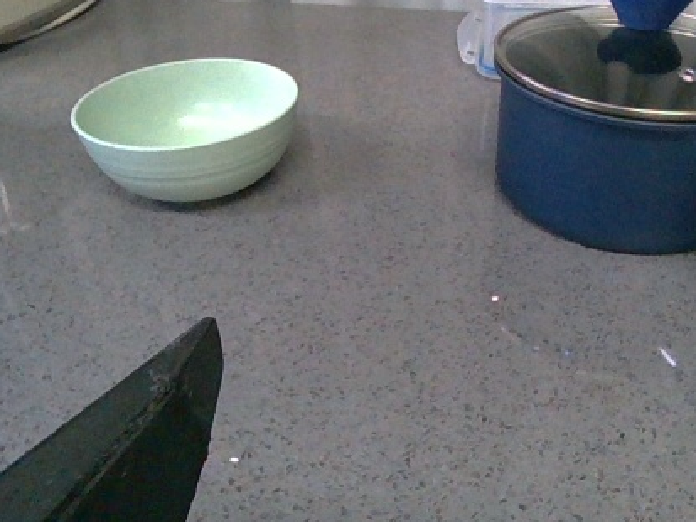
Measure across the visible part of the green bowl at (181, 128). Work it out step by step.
Actual size ≈ 12.5 cm
Edge pixels: (74, 130), (292, 130)
Size in the image = 292 - 74 = 218 px
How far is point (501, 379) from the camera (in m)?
0.30
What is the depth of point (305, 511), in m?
0.24
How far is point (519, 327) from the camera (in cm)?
32.8
